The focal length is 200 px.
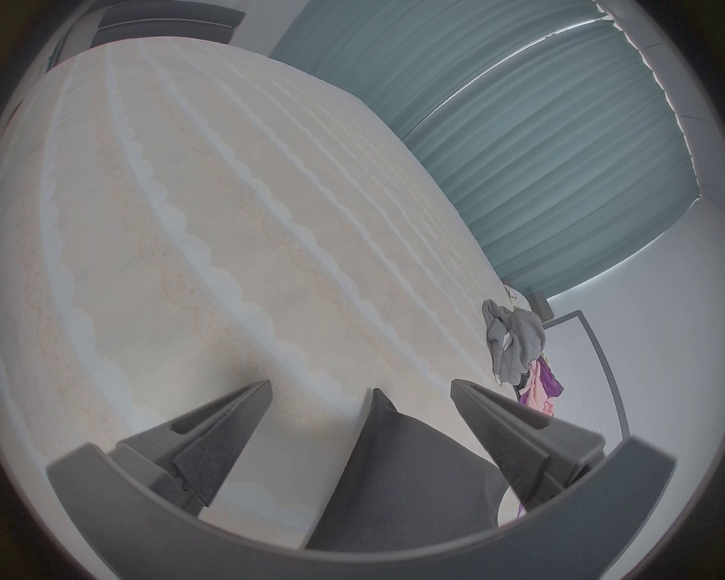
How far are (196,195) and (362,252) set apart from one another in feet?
0.500

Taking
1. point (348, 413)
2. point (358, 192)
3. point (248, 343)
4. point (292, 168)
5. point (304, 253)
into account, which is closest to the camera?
point (248, 343)

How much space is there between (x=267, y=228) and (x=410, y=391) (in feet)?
0.591

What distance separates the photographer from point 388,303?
0.192m

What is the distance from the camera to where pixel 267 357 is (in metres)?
0.100

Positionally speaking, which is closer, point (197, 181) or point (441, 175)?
point (197, 181)

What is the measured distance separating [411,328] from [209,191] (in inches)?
8.53

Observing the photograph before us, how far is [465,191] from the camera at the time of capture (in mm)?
1184

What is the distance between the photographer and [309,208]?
172 mm

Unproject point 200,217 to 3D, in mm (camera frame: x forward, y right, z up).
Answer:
(100, -104, 47)

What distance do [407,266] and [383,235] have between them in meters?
0.051

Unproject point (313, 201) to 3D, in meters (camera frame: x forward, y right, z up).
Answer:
(0.180, -0.048, 0.089)

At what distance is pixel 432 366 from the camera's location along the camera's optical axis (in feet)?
0.653

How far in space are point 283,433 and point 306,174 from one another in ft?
0.757

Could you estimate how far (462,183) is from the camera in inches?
45.75

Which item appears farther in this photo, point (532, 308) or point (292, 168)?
point (532, 308)

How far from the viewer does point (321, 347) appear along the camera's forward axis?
125 millimetres

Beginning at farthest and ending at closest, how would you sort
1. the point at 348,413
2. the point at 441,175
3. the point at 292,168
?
the point at 441,175
the point at 292,168
the point at 348,413

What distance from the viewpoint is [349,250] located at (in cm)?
18.6

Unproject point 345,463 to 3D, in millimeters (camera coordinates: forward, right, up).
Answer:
(98, -10, -109)

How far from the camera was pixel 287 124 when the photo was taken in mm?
214

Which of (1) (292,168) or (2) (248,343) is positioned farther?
(1) (292,168)

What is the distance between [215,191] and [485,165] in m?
1.511
